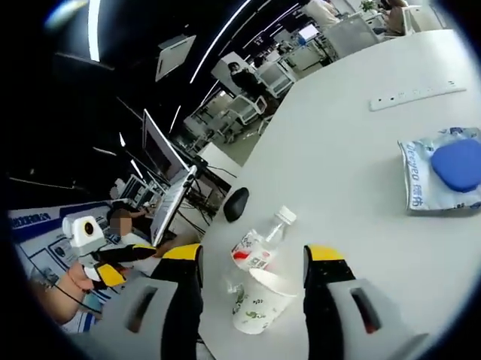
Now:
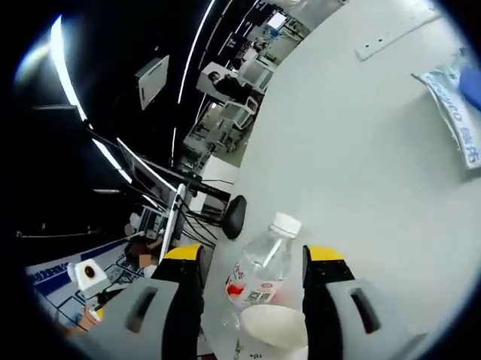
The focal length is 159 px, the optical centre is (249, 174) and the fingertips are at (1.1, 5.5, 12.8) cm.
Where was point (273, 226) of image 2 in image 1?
[279, 214]
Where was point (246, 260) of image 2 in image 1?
[253, 234]
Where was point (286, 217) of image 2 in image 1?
[287, 210]
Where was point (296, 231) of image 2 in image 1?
[292, 220]
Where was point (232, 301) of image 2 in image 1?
[237, 263]
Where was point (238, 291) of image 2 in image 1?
[245, 256]
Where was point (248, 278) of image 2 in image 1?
[254, 247]
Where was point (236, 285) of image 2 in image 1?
[243, 252]
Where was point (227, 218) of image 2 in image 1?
[230, 204]
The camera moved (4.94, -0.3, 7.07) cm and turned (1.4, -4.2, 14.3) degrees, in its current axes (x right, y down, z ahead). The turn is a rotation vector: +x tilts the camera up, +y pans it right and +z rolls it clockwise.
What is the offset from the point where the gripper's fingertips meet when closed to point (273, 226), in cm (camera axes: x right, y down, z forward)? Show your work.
Match in image 1: (279, 214)
Lens distortion: small
Corrected for the turn = (279, 214) rotated by (-1.4, 4.2, -14.3) degrees = (301, 209)
Shift in x = 301 - 273 = 28 px
Pixels from centre = 301 - 249 = 52 px
Depth = (focal length * move right - pixels from centre * move ahead) / shift = (159 * 4.94 - 52 * 7.07) / 28 = (785.46 - 367.64) / 28 = 417.82 / 28 = 14.9 cm
Right of the camera: about 2.3 cm
Down from the camera: about 5.1 cm
Offset = (right, down, depth) - fingertips = (2.3, 5.1, 14.9) - (1.1, 5.5, 12.8) = (1.2, -0.4, 2.1) cm
Between the fingers? no
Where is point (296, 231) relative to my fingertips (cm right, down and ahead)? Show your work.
Match in image 1: (292, 220)
Lens distortion: small
Corrected for the turn = (292, 220) rotated by (-1.4, 4.2, -14.3) degrees = (316, 211)
Shift in x = 316 - 296 = 20 px
Pixels from centre = 316 - 249 = 67 px
Depth = (focal length * move right - pixels from centre * move ahead) / shift = (159 * 4.94 - 67 * 7.07) / 20 = (785.46 - 473.69) / 20 = 311.77 / 20 = 15.6 cm
Right of the camera: about 4.9 cm
Down from the camera: about 6.0 cm
Offset = (right, down, depth) - fingertips = (4.9, 6.0, 15.6) - (1.1, 5.5, 12.8) = (3.8, 0.5, 2.8) cm
Between the fingers? no
